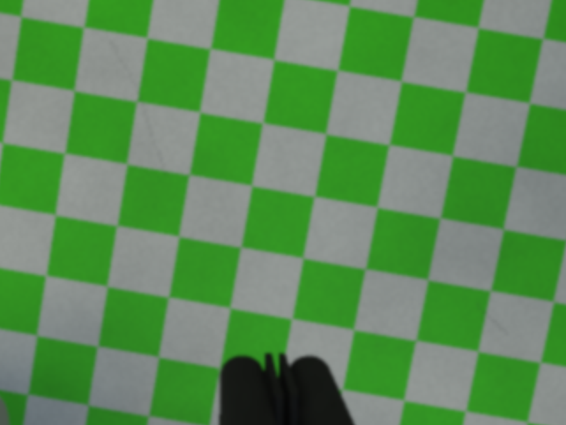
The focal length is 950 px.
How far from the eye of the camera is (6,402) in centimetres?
17.6

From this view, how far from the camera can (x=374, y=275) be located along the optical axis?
17.5 centimetres

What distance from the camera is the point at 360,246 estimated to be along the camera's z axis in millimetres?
174

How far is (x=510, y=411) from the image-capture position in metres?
0.180

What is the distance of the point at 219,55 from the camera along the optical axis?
0.168 meters

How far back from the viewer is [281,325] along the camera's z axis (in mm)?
176

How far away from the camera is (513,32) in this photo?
6.67 inches

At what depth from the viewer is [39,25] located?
166mm

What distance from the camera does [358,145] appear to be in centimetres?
17.1
